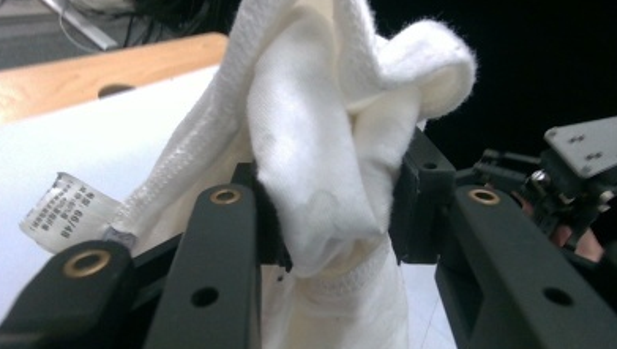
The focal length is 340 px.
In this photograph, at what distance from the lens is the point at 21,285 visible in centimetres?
21.4

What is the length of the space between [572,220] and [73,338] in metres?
0.347

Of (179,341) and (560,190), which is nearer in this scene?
(179,341)

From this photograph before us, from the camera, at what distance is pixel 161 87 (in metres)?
0.396

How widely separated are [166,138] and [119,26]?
1620 millimetres

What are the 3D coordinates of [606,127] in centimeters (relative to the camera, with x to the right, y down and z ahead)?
(24.4, -3.9, 27.6)

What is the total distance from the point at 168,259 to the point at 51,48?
1.689 metres

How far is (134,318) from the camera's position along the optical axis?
6.3 cm

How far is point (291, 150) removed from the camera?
84 millimetres

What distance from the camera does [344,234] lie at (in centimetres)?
8.4

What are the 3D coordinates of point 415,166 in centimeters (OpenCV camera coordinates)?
(2.7, -0.2, 8.5)

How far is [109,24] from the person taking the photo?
1600 mm

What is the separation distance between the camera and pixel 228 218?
0.235 ft

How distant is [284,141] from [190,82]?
0.381 metres

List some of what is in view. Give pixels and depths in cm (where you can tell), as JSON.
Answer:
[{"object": "small printed label", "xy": [68, 209]}, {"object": "cloth", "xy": [325, 147], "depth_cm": 8.6}]

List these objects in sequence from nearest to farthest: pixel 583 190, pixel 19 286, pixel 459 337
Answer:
pixel 459 337
pixel 19 286
pixel 583 190

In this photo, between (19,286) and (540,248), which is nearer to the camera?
(540,248)

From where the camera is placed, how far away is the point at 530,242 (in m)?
0.064
